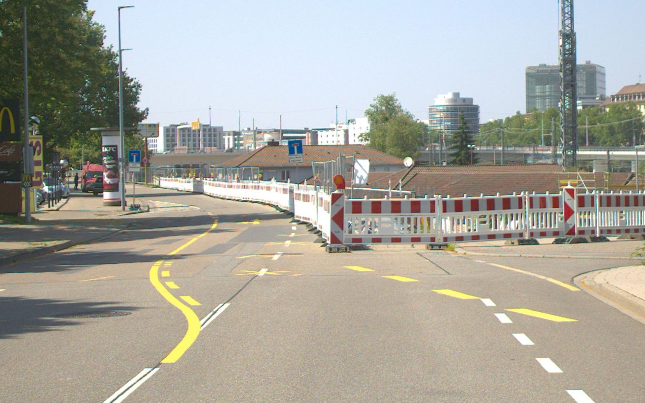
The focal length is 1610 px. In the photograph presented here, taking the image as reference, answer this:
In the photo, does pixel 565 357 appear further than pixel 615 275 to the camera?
No

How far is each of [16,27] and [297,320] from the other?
44.2 metres

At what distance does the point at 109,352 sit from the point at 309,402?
374 cm

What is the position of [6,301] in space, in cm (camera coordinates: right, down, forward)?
(-401, 126, 2056)

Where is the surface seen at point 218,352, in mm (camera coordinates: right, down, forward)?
(-908, 1318, 14153)

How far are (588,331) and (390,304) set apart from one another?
3677mm

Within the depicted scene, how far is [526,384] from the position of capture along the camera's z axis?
11.9 m

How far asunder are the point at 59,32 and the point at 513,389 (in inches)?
1959

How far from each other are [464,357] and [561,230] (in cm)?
2082

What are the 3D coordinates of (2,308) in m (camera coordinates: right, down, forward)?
(-3.82, 1.27, 19.38)

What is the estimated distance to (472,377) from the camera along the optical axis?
1226cm

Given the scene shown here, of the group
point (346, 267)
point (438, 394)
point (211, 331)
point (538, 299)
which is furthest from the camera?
point (346, 267)

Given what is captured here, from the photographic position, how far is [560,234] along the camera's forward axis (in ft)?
112

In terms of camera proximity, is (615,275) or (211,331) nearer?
(211,331)

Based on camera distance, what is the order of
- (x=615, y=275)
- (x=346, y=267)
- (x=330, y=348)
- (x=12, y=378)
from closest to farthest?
(x=12, y=378)
(x=330, y=348)
(x=615, y=275)
(x=346, y=267)

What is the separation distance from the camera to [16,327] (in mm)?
17003

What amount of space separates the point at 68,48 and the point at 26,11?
2717 mm

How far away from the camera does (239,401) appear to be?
11044 millimetres

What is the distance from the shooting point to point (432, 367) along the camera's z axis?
42.7 ft

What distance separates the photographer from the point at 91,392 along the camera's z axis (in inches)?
459

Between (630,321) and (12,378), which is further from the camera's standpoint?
(630,321)

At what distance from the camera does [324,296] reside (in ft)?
65.8

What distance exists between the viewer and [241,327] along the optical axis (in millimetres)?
16360
